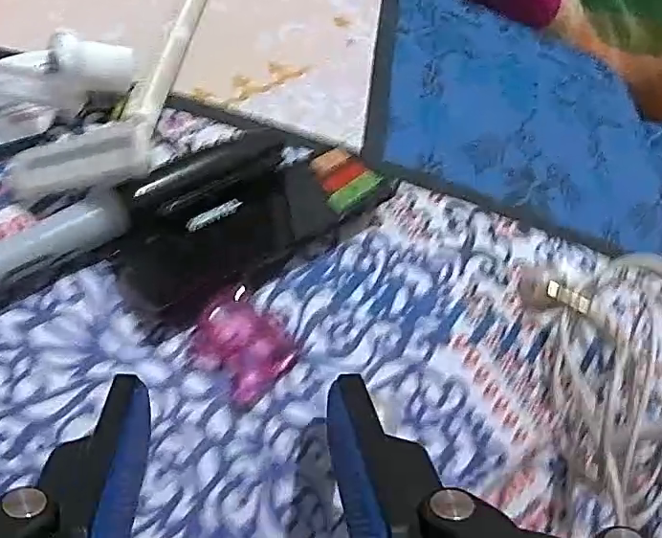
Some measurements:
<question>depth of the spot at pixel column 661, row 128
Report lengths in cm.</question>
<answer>30.4</answer>
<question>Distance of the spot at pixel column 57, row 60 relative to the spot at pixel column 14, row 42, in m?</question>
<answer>0.035</answer>
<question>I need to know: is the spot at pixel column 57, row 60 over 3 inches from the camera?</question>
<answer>Yes.</answer>
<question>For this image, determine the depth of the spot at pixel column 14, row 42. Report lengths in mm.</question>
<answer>151</answer>
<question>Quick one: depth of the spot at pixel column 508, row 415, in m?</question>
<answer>0.149</answer>
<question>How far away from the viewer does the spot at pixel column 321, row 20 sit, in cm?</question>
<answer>19.5</answer>
